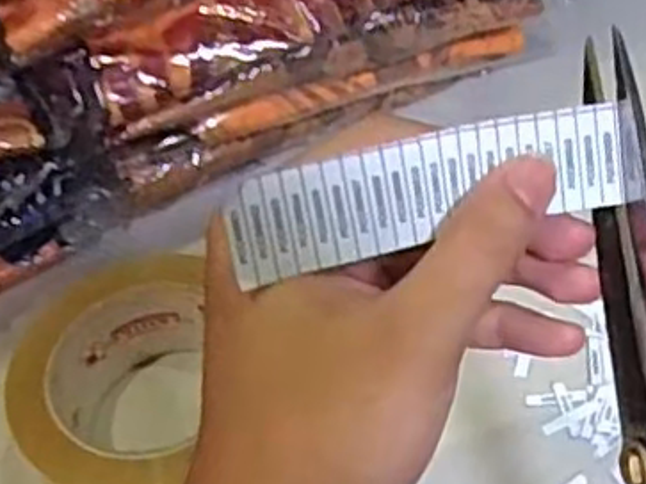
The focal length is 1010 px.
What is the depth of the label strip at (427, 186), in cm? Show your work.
Edge pixels: (228, 239), (626, 148)
Real size ≈ 10.6 cm
Apparent size = √((626 − 228)² + (239 − 148)²) = 408 px
Distance = focal length × real size / apparent size = 1010 × 10.6 / 408 = 26.2 cm
